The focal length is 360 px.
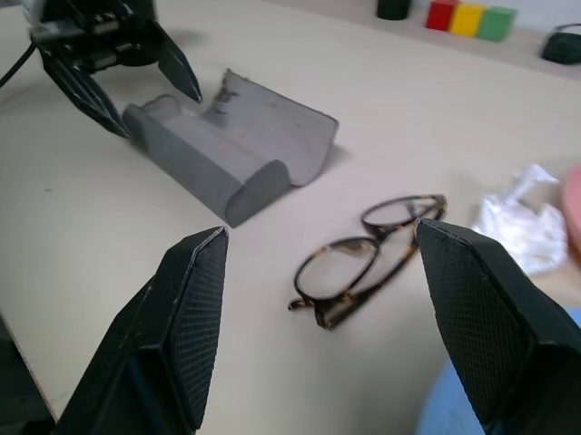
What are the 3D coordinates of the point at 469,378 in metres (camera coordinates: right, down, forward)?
(0.038, 0.034, 0.074)

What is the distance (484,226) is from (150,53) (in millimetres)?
312

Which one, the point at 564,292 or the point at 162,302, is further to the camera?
the point at 564,292

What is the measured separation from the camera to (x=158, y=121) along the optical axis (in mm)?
287

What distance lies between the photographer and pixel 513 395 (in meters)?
0.062

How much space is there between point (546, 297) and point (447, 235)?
0.081 ft

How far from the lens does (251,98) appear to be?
32.8cm

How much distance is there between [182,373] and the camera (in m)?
0.064

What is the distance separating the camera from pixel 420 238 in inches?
4.01

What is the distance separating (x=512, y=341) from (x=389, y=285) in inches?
6.26

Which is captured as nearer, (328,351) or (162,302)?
(162,302)

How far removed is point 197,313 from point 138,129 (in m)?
0.255

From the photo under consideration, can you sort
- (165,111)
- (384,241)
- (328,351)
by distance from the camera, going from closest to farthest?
1. (328,351)
2. (384,241)
3. (165,111)

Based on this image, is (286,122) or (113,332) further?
(286,122)

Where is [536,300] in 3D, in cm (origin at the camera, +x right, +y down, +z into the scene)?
(4.4, 1.5, 6.3)

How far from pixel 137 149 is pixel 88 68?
2.86 inches

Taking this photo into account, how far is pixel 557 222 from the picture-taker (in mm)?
222

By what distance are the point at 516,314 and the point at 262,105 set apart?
0.962ft

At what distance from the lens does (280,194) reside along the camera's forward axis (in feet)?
0.887

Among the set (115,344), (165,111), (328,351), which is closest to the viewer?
(115,344)

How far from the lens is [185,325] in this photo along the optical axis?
0.219 ft

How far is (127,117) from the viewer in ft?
0.958

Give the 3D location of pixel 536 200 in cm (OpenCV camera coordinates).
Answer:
(18.8, -1.2, 26.9)
